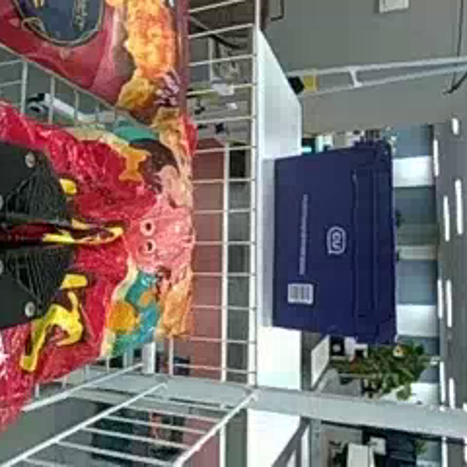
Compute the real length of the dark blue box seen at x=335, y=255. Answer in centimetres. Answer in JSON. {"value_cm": 50}
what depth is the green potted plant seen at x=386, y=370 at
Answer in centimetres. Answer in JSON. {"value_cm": 799}
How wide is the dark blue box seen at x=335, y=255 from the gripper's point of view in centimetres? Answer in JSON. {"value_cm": 32}
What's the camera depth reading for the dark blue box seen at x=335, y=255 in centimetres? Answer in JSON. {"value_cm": 113}
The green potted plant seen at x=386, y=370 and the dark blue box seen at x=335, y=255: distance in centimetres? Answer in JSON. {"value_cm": 790}
